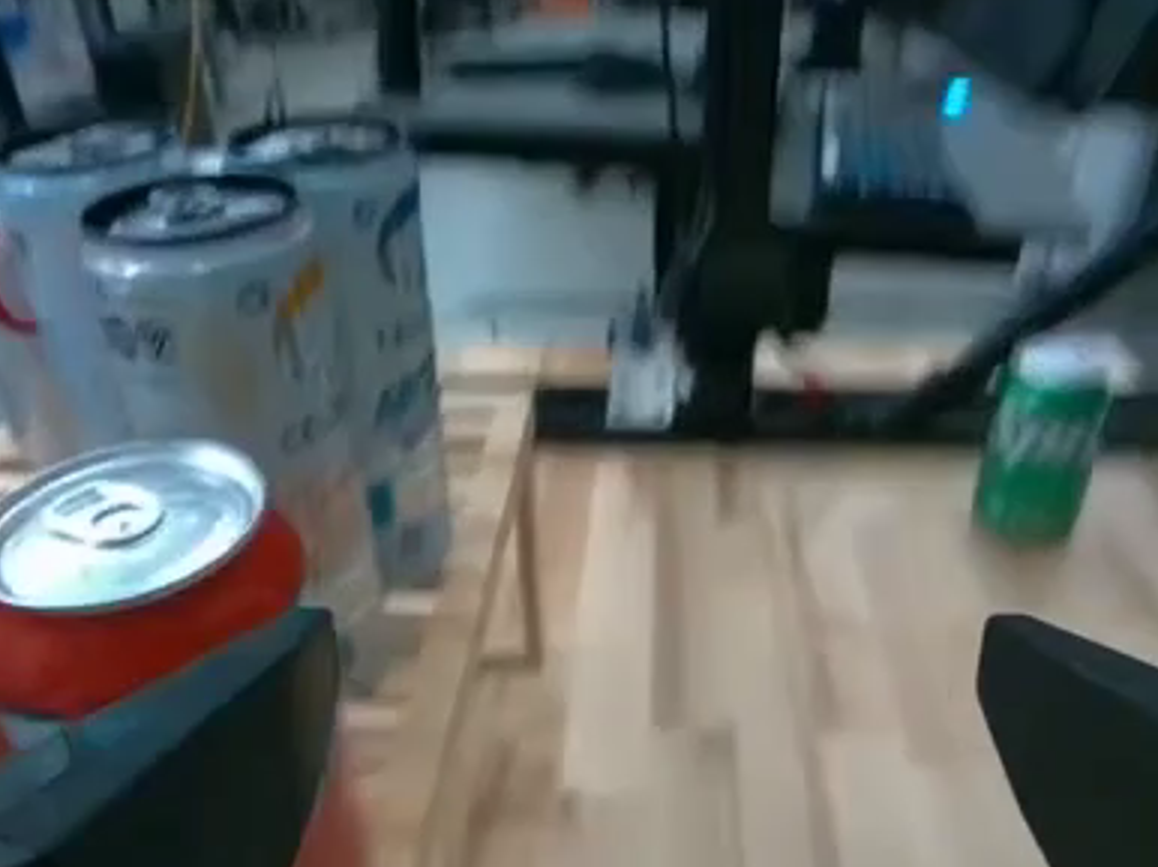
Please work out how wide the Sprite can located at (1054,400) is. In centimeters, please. 6.3
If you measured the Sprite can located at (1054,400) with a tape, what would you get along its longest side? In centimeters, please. 12.8
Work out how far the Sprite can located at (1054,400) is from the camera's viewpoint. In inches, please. 22.3
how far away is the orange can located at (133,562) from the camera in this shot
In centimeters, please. 17.3
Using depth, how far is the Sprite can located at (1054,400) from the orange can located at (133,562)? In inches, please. 21.2
